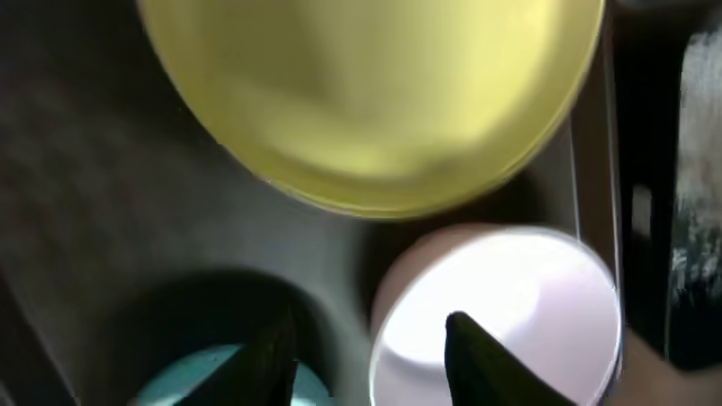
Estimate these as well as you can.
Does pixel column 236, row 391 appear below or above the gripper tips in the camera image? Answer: below
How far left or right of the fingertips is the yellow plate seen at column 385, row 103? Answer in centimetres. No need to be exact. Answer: 1 centimetre to the right
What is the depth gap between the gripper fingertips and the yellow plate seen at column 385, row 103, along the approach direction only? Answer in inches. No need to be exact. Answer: 4 inches
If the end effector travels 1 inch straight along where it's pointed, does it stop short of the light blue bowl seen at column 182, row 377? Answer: yes
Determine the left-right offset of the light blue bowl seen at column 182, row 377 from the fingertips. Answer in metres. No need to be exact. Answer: 0.08 metres to the left
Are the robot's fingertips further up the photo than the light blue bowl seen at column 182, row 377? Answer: yes
